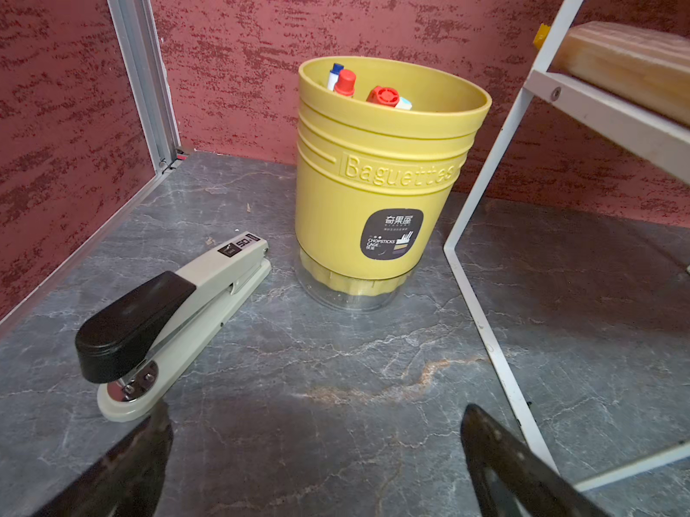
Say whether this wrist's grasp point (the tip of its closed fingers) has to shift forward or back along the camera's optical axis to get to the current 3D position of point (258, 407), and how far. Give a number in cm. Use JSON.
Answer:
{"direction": "forward", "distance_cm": 9.0}

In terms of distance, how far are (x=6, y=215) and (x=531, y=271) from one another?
50.9cm

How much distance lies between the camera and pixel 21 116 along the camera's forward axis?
22.9 centimetres

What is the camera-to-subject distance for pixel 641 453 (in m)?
0.211

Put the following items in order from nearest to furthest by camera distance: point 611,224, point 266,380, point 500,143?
point 266,380 → point 500,143 → point 611,224

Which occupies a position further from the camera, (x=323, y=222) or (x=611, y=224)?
(x=611, y=224)

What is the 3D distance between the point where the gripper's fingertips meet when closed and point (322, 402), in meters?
0.108

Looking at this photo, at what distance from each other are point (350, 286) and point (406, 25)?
0.977ft

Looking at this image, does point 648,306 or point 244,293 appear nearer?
point 244,293

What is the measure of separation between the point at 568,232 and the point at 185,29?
538 mm

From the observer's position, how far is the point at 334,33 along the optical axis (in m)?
0.342

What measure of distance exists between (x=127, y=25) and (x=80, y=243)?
0.247 meters

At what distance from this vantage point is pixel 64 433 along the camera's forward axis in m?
0.154

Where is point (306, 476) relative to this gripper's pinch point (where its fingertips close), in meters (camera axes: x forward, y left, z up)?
(0.070, 0.013, -0.066)

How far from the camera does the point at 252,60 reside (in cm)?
36.1

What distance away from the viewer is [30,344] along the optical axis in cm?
18.2

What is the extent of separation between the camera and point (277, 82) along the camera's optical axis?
37.5 cm

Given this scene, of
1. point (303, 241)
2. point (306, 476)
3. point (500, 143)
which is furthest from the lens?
point (500, 143)

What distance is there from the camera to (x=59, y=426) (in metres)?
0.155

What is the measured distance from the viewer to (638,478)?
0.200 metres

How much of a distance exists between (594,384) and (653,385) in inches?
1.94

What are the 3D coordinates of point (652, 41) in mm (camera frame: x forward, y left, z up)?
(180, -169, 114)

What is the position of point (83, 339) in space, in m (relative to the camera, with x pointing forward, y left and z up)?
(0.134, 0.133, -0.039)

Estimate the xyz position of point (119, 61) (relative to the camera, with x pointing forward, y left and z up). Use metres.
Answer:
(0.326, 0.277, 0.226)

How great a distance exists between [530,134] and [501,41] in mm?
120

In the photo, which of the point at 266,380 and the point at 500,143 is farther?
the point at 500,143

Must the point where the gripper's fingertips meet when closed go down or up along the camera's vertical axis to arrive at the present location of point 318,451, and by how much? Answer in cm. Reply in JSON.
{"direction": "down", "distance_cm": 5.9}
